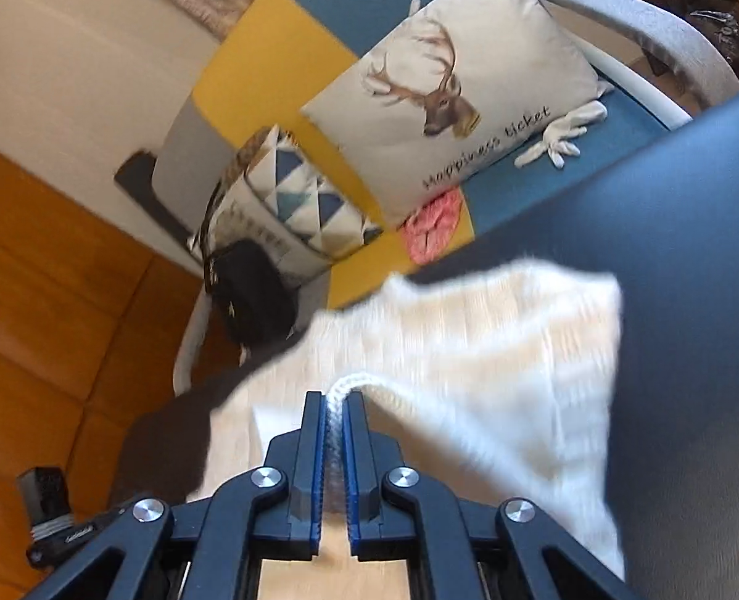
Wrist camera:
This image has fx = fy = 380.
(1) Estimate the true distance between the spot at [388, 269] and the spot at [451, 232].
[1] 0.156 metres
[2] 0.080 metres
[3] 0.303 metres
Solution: [1]
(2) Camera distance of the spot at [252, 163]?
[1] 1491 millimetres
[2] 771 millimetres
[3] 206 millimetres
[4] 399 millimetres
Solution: [2]
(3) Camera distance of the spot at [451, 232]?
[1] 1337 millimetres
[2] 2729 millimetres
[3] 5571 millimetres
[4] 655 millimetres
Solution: [4]
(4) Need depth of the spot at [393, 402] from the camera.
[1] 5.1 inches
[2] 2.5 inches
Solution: [1]
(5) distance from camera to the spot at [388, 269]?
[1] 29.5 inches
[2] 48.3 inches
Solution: [1]
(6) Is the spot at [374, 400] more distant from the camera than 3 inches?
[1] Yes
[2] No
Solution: [1]
